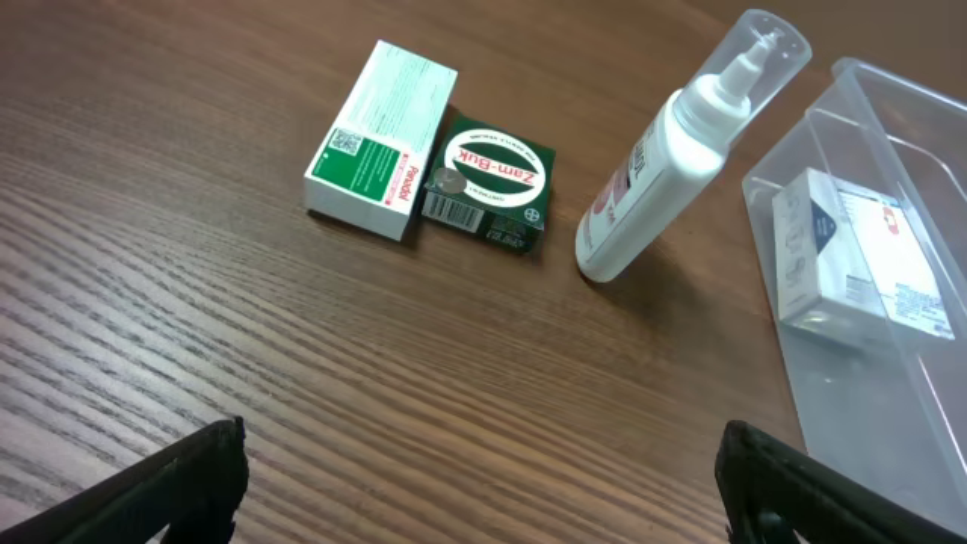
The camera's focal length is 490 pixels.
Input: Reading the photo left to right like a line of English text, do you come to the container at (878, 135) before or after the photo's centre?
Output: after
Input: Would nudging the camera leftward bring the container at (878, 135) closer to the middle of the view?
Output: no
